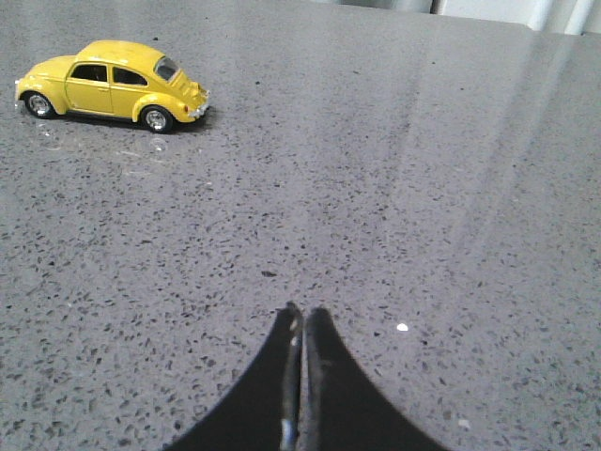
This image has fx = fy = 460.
### Compute the distance from the fingertips to the yellow beetle at (111,85). (in millimeters) Leave out the unit.
211

